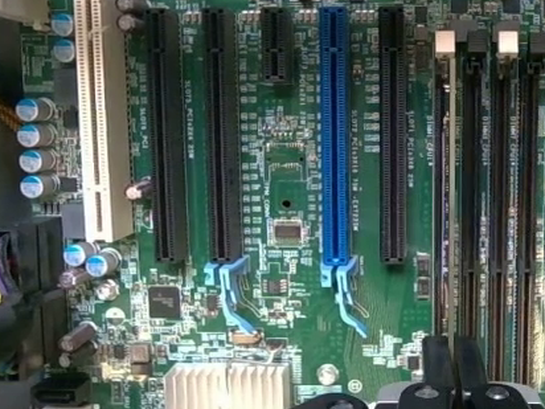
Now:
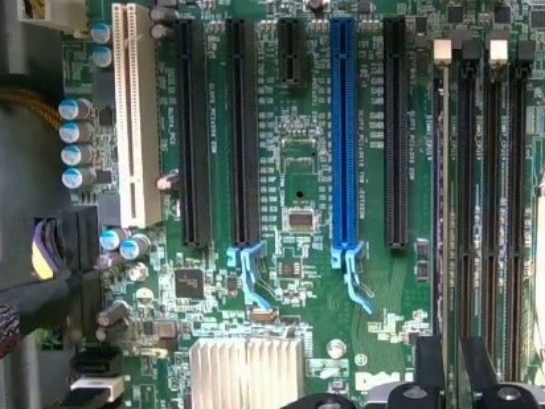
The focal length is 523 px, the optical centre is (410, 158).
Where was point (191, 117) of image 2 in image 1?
[164, 118]
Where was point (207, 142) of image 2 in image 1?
[182, 146]
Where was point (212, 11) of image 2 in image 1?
[188, 0]
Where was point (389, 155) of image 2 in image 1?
[386, 160]
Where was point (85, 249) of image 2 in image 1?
[46, 266]
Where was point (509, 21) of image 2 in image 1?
[519, 11]
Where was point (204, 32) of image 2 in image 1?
[179, 23]
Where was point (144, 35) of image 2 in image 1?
[111, 26]
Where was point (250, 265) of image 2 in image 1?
[230, 283]
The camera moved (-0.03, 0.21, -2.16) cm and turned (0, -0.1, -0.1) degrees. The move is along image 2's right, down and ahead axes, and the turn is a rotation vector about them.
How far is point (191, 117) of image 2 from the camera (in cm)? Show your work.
In image 1: (164, 118)
Lens distortion: small
With the camera's turn undone = (164, 118) rotated by (0, 0.1, 0.1) degrees = (165, 118)
Shift in x = 165 - 191 = -26 px
Pixels from centre = 165 - 410 = -245 px
Depth = (focal length * move right - pixels from centre * move ahead) / shift = (523 * (-0.03) - (-245) * (-2.16)) / (-26) = (-15.69 - 529.2) / (-26) = -544.89 / (-26) = 21.0 cm
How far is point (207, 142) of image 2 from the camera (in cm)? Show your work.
In image 1: (182, 146)
Lens distortion: small
With the camera's turn undone = (182, 146) rotated by (0, 0.1, 0.1) degrees = (183, 146)
Shift in x = 183 - 207 = -24 px
Pixels from centre = 183 - 410 = -227 px
Depth = (focal length * move right - pixels from centre * move ahead) / shift = (523 * (-0.03) - (-227) * (-2.16)) / (-24) = (-15.69 - 490.32) / (-24) = -506.01 / (-24) = 21.1 cm
